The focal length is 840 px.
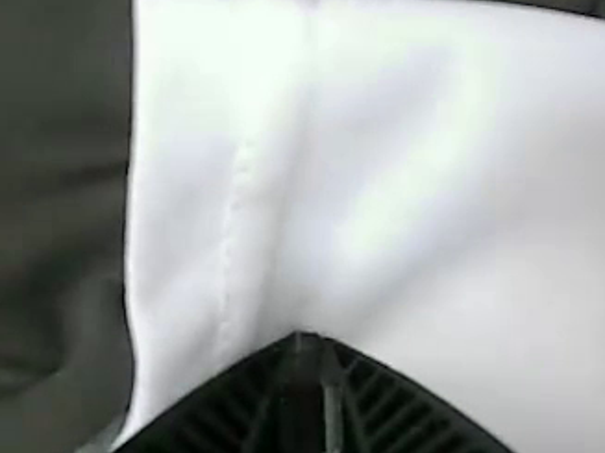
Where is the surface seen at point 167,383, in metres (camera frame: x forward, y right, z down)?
(0.115, -0.018, 0.021)

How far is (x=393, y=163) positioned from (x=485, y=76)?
0.017 m

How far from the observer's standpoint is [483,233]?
11.4 centimetres

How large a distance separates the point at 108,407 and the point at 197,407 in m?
0.018

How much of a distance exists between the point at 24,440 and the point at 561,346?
7.5cm

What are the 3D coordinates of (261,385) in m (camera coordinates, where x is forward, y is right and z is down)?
(0.111, -0.005, 0.021)

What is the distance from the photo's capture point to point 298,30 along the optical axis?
10.6 centimetres

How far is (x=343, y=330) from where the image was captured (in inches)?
4.59

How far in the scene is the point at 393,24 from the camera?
10.6 centimetres

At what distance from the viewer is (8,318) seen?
117 millimetres

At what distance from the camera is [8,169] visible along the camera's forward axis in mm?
115

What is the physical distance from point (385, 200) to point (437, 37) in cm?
2.2

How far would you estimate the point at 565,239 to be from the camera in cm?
11.5

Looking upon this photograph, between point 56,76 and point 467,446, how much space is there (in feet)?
0.235

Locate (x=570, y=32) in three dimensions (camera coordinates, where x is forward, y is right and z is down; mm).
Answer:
(108, 35, -25)

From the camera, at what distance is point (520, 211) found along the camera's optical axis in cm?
11.3

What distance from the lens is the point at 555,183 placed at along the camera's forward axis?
0.369ft
